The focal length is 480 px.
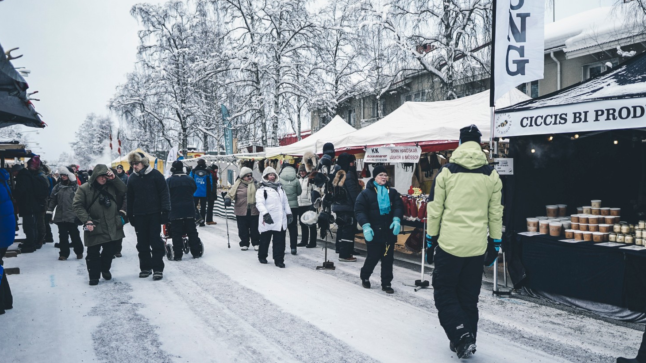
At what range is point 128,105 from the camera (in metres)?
35.3

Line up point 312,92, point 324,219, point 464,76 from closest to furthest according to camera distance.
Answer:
point 324,219
point 464,76
point 312,92

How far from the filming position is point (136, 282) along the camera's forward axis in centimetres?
783

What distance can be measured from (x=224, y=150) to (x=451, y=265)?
30.5m

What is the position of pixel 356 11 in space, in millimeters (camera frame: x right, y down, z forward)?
(1380, -6832, 19238)

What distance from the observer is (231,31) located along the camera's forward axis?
25198 mm

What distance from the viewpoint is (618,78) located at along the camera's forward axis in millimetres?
6664

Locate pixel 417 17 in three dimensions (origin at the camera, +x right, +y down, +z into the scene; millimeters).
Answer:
(3484, -6005, 17487)

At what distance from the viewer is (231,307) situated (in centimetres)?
625

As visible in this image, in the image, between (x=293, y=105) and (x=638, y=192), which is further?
(x=293, y=105)

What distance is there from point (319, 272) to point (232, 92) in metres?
19.7

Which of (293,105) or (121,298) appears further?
(293,105)

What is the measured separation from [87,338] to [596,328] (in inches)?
222

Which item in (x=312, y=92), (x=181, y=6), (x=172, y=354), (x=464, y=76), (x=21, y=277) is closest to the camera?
(x=172, y=354)

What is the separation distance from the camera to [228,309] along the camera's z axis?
6.16m

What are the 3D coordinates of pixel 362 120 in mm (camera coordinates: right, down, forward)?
(2666, -4055, 31749)

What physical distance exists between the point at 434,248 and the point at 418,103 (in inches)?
354

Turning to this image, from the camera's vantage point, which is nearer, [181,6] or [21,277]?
[21,277]

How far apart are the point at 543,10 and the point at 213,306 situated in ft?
20.2

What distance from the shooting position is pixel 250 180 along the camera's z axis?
36.5 ft

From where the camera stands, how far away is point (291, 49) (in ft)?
80.3

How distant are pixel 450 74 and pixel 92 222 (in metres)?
13.2

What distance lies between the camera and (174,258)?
987 cm
